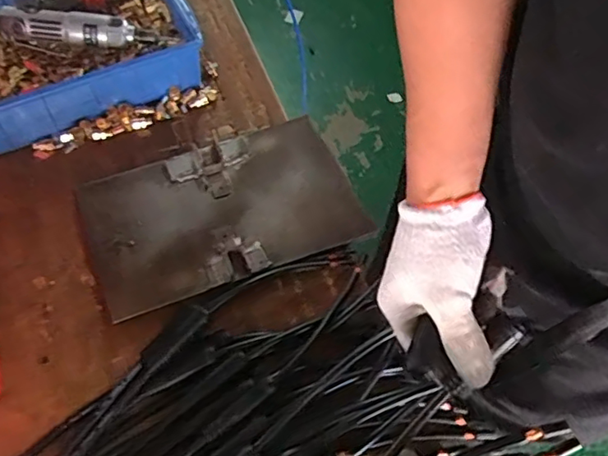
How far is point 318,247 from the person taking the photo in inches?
24.36

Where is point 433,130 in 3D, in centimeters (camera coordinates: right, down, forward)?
(9.4, -7.1, 41.0)

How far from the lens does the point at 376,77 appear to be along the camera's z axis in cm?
176.1

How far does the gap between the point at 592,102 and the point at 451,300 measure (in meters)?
0.163

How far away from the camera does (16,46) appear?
66.0 centimetres

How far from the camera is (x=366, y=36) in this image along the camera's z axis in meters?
1.798

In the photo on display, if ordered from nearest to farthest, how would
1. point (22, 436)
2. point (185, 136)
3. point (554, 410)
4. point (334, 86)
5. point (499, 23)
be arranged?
point (499, 23)
point (22, 436)
point (554, 410)
point (185, 136)
point (334, 86)

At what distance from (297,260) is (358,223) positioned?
0.279 feet

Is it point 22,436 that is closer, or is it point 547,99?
point 547,99

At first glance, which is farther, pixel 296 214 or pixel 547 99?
pixel 296 214

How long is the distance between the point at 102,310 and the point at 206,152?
21.5 cm

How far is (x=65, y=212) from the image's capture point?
0.625m

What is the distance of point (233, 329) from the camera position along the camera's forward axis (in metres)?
0.574

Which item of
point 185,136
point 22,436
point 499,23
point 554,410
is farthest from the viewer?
point 185,136

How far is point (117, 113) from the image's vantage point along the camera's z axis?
67.5 centimetres

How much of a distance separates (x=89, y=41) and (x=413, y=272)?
18.91 inches

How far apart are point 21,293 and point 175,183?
0.198 m

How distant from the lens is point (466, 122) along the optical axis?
0.413m

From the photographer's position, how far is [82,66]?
2.211ft

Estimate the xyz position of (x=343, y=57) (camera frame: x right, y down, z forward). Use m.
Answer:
(0.125, -0.542, 1.760)

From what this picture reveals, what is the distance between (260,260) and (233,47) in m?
0.333

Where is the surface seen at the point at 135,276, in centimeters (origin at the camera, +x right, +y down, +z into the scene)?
(-17.7, 5.0, 58.2)

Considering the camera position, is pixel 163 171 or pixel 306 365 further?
pixel 163 171
